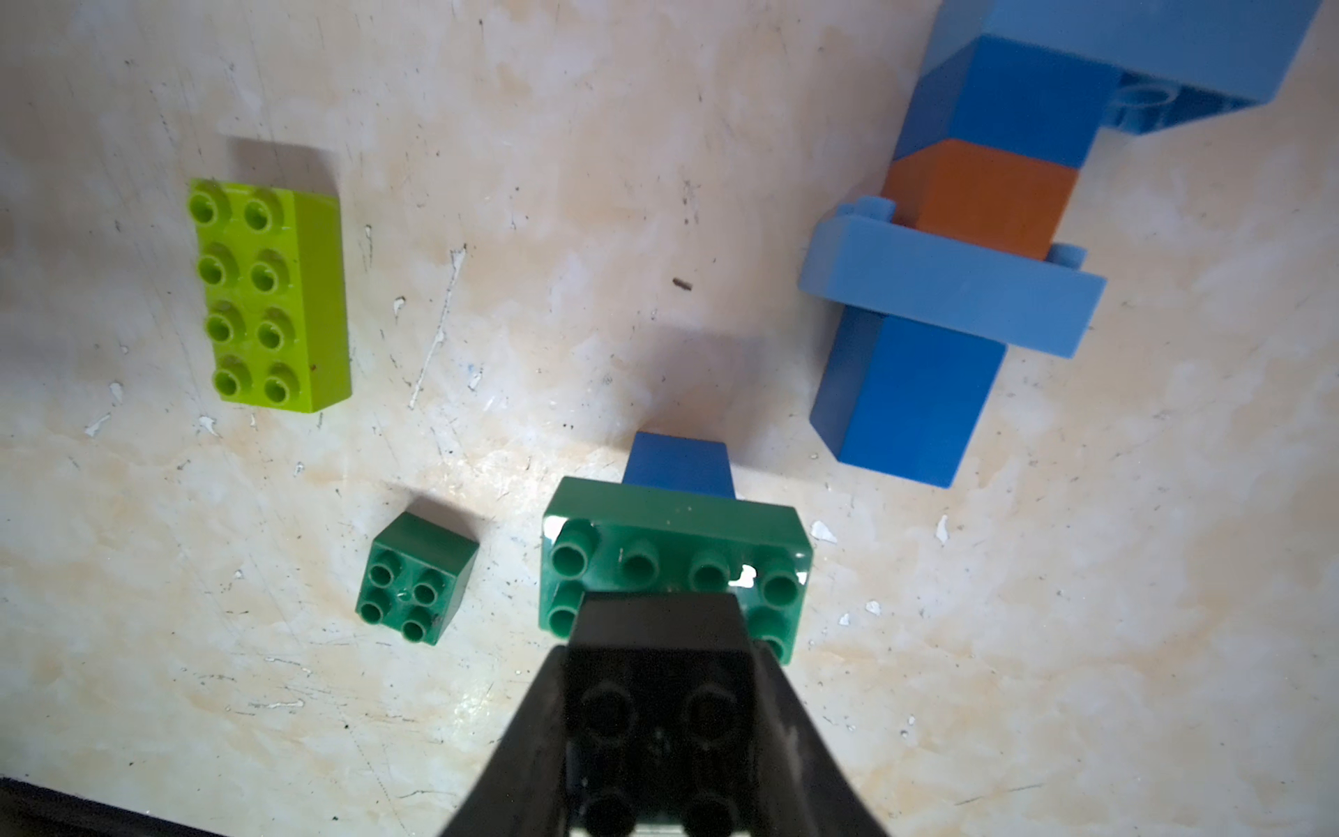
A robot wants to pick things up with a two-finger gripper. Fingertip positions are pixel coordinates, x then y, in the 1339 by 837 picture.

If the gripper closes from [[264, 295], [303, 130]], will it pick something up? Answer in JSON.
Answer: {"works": false, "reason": "finger_hits_object"}

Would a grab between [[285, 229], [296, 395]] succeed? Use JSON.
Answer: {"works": false, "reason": "finger_hits_object"}

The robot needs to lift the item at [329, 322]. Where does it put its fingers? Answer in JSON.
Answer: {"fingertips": [[188, 295], [400, 300]]}

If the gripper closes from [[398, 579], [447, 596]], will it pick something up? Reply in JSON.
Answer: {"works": false, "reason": "too_narrow"}

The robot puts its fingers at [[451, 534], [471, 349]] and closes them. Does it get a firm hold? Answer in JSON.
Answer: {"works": false, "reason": "finger_hits_object"}

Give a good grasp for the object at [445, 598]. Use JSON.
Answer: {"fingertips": [[359, 541], [492, 598]]}

